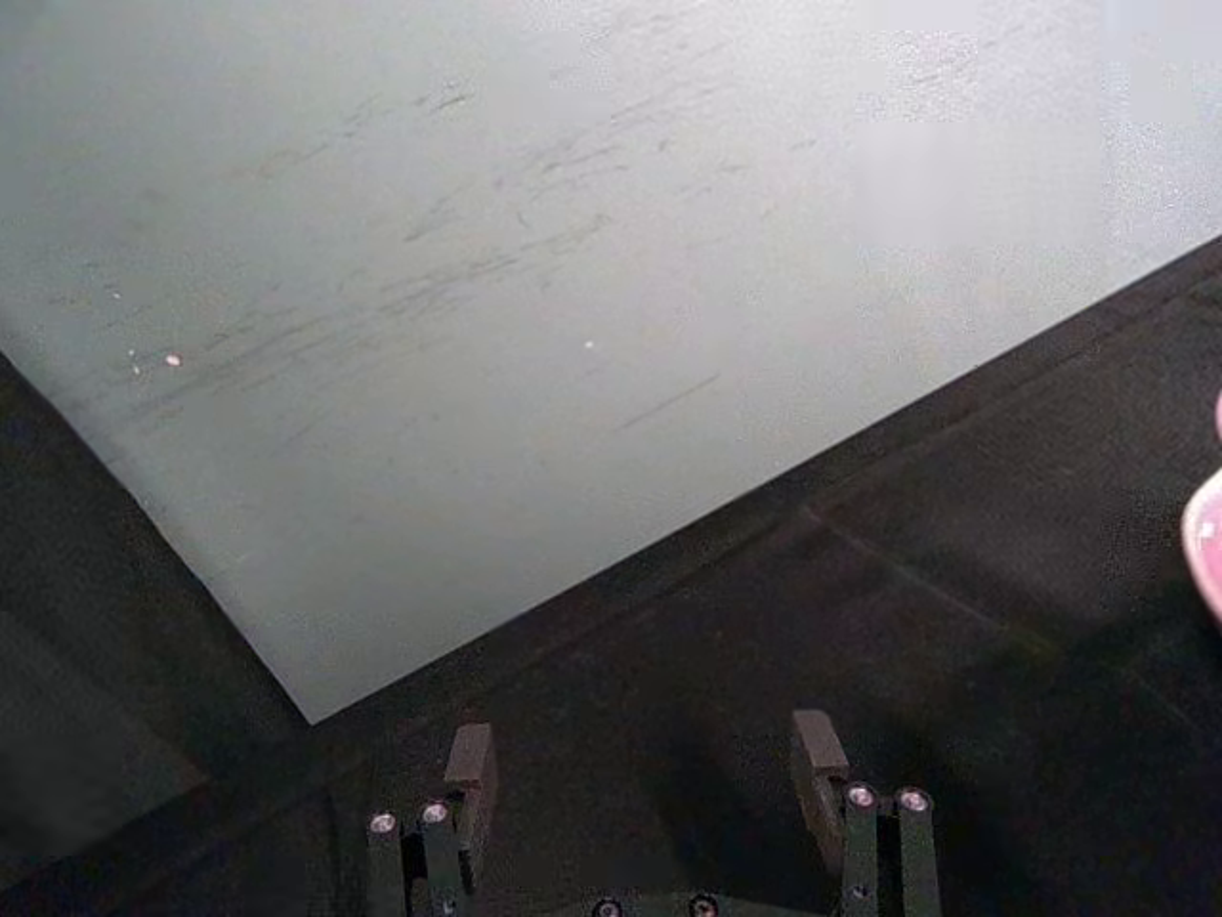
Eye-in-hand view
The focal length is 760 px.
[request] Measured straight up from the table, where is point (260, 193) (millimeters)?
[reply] 198 millimetres
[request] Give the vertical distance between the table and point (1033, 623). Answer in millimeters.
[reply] 0 millimetres
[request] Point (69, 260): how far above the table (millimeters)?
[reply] 199 millimetres
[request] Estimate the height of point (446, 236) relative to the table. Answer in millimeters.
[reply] 119 millimetres
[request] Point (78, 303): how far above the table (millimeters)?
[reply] 170 millimetres
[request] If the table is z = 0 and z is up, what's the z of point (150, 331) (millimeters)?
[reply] 134 millimetres
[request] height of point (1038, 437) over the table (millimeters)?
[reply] 0 millimetres
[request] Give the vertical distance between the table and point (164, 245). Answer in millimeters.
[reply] 186 millimetres
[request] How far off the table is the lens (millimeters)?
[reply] 279 millimetres
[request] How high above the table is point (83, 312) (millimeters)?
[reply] 163 millimetres
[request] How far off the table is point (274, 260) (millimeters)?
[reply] 150 millimetres
